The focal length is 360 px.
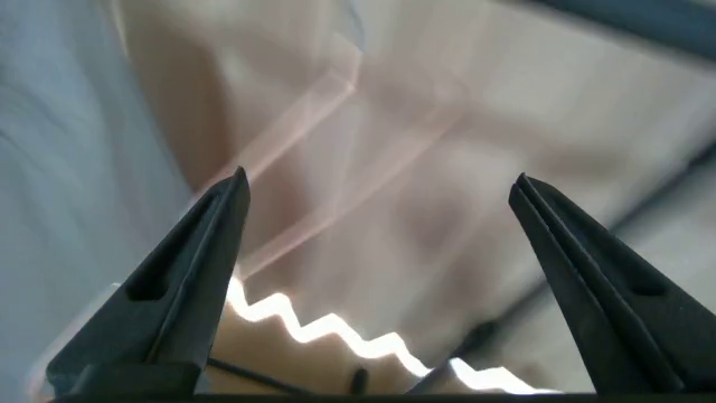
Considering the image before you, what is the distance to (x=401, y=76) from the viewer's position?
17.72 inches

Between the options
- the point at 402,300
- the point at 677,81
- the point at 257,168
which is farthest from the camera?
the point at 402,300

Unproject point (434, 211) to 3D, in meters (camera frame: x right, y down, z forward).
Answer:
(0.131, 0.013, 0.619)

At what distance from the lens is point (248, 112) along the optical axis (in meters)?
0.525

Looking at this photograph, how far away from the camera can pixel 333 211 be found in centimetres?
66.3

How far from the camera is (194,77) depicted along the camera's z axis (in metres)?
0.501

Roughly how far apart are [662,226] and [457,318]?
0.470 metres

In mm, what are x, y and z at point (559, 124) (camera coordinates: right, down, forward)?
(262, -102, 471)

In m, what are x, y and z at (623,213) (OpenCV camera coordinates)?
(0.412, 0.015, 0.563)

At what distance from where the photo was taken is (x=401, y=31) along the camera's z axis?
16.14 inches

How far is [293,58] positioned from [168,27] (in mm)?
161

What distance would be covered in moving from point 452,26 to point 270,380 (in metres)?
0.955

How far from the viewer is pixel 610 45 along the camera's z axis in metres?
0.388

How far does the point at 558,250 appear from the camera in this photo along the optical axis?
0.396ft

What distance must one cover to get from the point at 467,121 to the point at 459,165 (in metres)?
0.077

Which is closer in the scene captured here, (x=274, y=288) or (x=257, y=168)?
(x=257, y=168)

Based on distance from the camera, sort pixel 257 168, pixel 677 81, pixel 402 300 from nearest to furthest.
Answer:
pixel 677 81
pixel 257 168
pixel 402 300

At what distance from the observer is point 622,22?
371 millimetres

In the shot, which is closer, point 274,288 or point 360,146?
point 360,146

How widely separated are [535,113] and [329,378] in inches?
34.32

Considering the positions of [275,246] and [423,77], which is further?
[275,246]

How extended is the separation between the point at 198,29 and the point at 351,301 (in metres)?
0.681

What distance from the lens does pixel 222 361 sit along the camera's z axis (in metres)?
0.991
